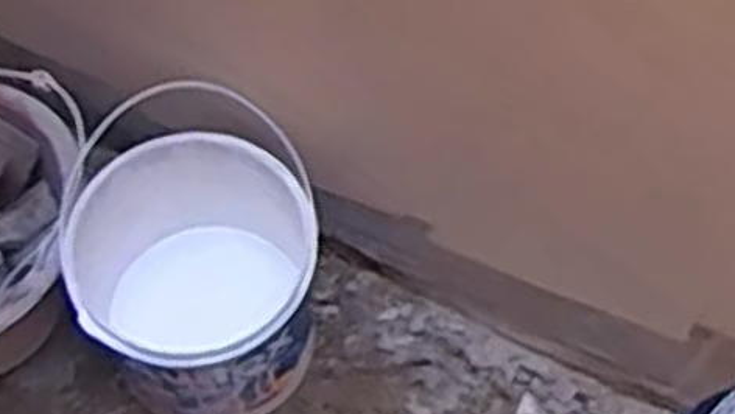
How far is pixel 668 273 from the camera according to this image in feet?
3.022

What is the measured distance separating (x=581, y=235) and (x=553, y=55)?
0.145m

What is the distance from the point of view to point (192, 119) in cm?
88.6

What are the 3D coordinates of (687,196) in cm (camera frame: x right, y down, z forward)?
(24.7, -0.8, 90.8)

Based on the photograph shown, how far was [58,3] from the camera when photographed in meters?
1.130

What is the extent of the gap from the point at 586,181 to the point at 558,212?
0.107 ft

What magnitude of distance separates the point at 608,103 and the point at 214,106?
30.2 centimetres

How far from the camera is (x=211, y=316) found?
3.198 ft

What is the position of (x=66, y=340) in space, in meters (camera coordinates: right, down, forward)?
(-0.260, 0.115, 0.991)

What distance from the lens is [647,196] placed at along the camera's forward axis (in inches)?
35.95

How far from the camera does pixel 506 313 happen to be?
1.019m

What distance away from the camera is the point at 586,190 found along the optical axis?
0.918 m

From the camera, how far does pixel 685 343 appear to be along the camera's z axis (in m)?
0.888

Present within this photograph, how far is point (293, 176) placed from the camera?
34.77 inches

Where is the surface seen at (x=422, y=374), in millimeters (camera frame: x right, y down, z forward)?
(48, 148, 1023)

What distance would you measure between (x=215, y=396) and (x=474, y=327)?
250 mm
